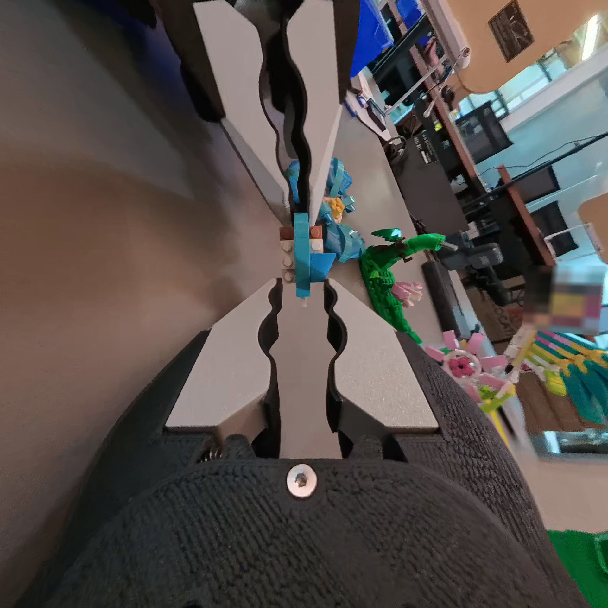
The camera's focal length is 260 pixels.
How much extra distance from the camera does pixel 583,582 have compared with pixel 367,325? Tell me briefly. Around 0.058 m deeper.
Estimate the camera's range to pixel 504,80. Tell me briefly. I'd say 0.429 m.
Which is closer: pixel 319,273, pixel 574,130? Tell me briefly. Looks like pixel 319,273.
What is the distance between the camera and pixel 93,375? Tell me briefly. Looks like 0.099 m.
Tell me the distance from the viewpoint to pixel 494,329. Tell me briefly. It's about 3.332 m away.
